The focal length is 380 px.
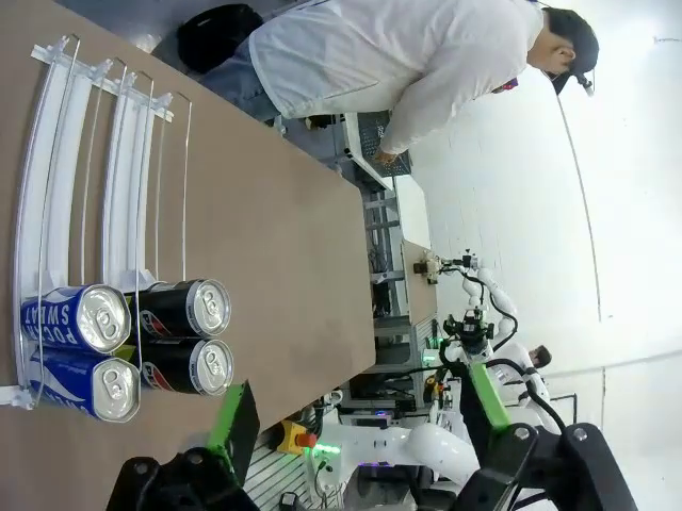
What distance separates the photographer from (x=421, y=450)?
910mm

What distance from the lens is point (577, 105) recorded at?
3366 mm

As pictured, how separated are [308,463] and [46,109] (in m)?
1.051

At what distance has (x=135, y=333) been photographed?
361 mm

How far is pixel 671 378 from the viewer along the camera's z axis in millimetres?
2898

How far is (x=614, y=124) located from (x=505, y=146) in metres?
1.284

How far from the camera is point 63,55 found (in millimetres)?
309

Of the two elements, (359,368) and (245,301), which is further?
(359,368)

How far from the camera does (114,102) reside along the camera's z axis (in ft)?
1.302

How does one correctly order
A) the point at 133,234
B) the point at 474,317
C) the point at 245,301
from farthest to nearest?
1. the point at 474,317
2. the point at 245,301
3. the point at 133,234

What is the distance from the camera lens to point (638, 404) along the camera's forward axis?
10.104ft

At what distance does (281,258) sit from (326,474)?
685 millimetres

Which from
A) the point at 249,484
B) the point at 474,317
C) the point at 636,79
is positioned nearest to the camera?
the point at 249,484

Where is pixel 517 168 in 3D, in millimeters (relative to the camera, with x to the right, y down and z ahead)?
(1791, -1125, 3718)

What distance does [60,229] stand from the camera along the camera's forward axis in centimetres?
32.5

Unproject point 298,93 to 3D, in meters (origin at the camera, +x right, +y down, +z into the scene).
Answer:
(-0.131, -0.481, 0.938)

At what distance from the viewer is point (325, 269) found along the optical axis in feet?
3.187

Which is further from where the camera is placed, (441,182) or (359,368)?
(441,182)

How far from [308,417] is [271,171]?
0.706 m

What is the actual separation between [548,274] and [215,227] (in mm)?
3739

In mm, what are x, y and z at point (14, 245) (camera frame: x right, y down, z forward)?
(-324, -28, 272)

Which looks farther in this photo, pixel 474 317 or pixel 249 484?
pixel 474 317

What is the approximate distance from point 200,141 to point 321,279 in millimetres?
476
